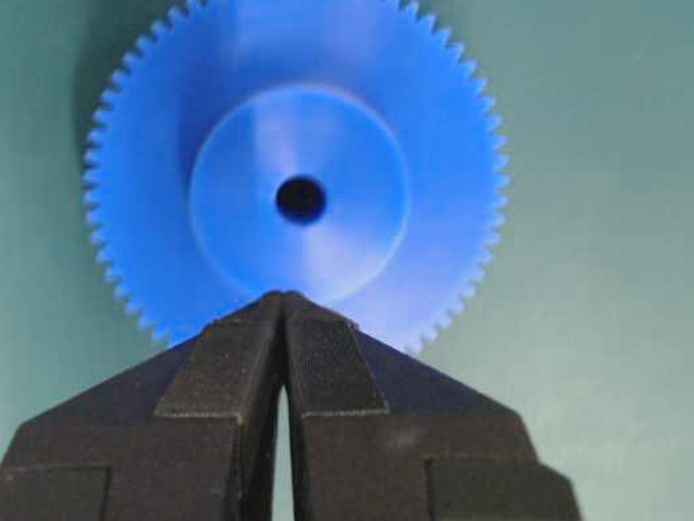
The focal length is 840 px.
- Which one is closer up, the spot at (551, 163) or the spot at (237, 432)?
[A] the spot at (551, 163) [B] the spot at (237, 432)
- [B]
- What's the camera's distance to the small gear at (296, 146)?
[A] 11.5 in [B] 17.2 in [C] 7.7 in [D] 25.7 in
- [C]
- depth from camera for the spot at (592, 379)
[A] 16.8 in [B] 29.2 in [C] 50.7 in [D] 9.6 in
- [D]
- Can you tell if the spot at (372, 133) is more than 20 in away from the camera?
[A] Yes [B] No
- [B]
- Please tell me the depth of the spot at (531, 203) as seen from the camera.
[A] 9.1 in [B] 15.1 in [C] 5.4 in
- [A]
- How far away does the spot at (44, 25) sit from the point where this was shot?
[A] 8.1 in [B] 16.4 in
- [A]
